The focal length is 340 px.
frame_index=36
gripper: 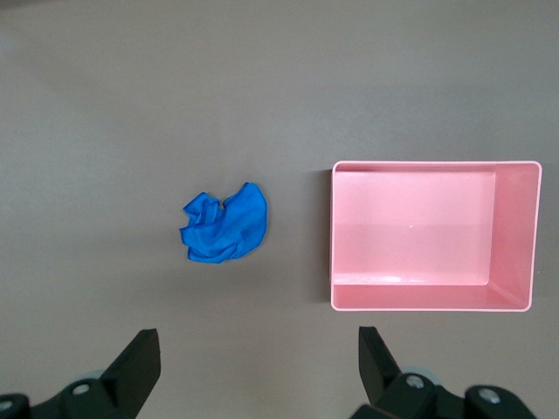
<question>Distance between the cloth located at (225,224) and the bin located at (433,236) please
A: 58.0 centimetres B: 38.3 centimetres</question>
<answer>B: 38.3 centimetres</answer>
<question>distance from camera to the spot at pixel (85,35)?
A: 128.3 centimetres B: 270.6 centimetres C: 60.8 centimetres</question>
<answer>C: 60.8 centimetres</answer>
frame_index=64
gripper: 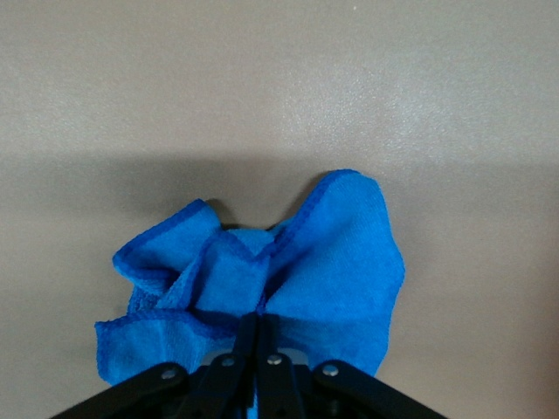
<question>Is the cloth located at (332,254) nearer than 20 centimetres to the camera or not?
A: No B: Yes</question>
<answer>B: Yes</answer>
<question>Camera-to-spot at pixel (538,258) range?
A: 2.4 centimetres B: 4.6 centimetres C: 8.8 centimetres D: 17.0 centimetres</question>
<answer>D: 17.0 centimetres</answer>
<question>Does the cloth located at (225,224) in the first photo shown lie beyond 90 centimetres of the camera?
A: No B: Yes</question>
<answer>A: No</answer>
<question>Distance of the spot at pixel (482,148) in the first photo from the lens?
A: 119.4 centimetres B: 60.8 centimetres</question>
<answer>B: 60.8 centimetres</answer>
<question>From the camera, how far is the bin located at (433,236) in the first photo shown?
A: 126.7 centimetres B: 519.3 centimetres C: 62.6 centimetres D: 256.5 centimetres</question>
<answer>C: 62.6 centimetres</answer>
